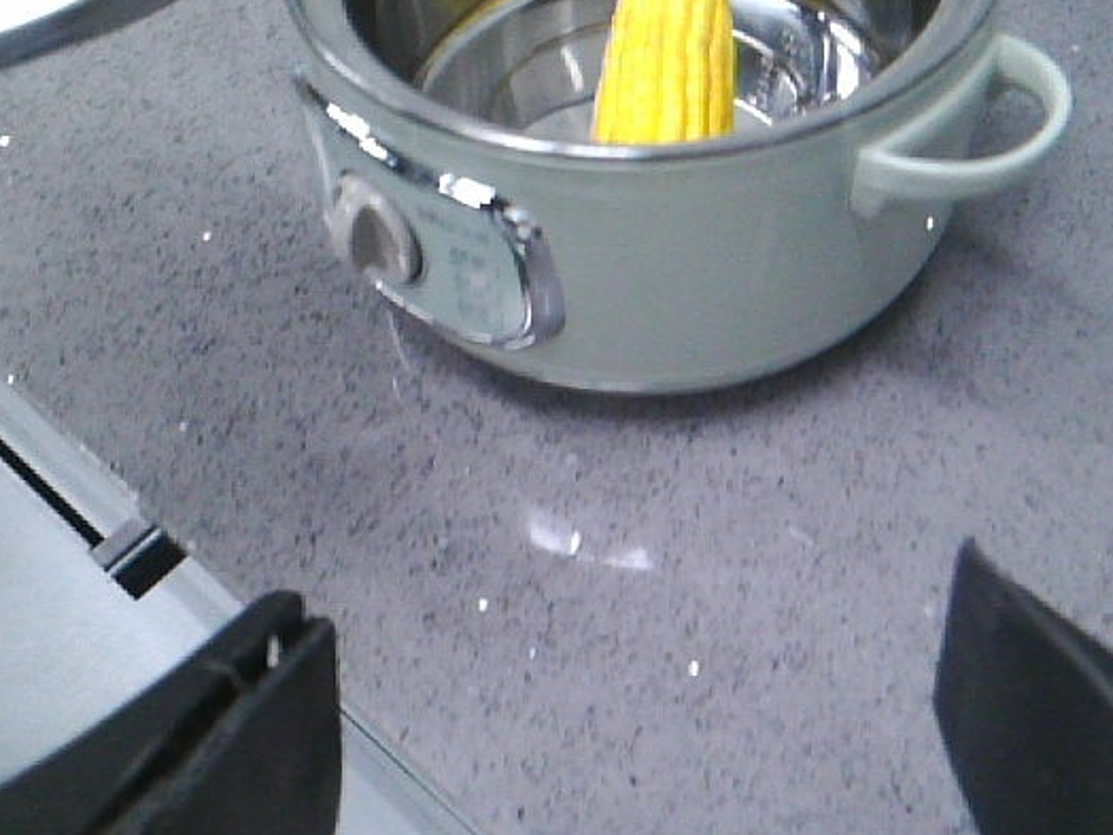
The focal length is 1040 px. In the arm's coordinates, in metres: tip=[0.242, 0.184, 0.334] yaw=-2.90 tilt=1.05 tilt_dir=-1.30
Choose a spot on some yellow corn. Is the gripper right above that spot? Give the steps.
Yellow corn: at (668, 83)
Spot straight below the gripper: below the image
Offset right in the image ≈ 0.010 m
Offset up in the image ≈ 0.255 m
Image right, in the arm's axes = (cos(yaw), sin(yaw)) = (cos(-2.90), sin(-2.90)) = (-0.971, -0.239)
Image up, in the arm's axes = (-sin(yaw), cos(yaw)) = (0.239, -0.971)
Move = offset right · image right + offset up · image up = 0.010 · (-0.971, -0.239) + 0.255 · (0.239, -0.971) = (0.051, -0.250) m
Target = tip + move = (0.242, 0.184) + (0.051, -0.250) = (0.293, -0.066) m
Distance to move = √(0.051² + (-0.250)²) = 0.255 m
Lined up (within 0.02 m)? 0.255 ≥ 0.02, so no
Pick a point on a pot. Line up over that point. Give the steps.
Pot: at (583, 264)
Spot straight below the gripper: below the image
Offset right in the image ≈ -0.018 m
Offset up in the image ≈ 0.172 m
Image right, in the arm's axes = (cos(yaw), sin(yaw)) = (cos(-2.90), sin(-2.90)) = (-0.971, -0.239)
Image up, in the arm's axes = (-sin(yaw), cos(yaw)) = (0.239, -0.971)
Move = offset right · image right + offset up · image up = -0.018 · (-0.971, -0.239) + 0.172 · (0.239, -0.971) = (0.059, -0.163) m
Target = tip + move = (0.242, 0.184) + (0.059, -0.163) = (0.301, 0.021) m
Distance to move = √(0.059² + (-0.163)²) = 0.173 m
Lined up before moving (within 0.02 m)? 0.173 ≥ 0.02, so no
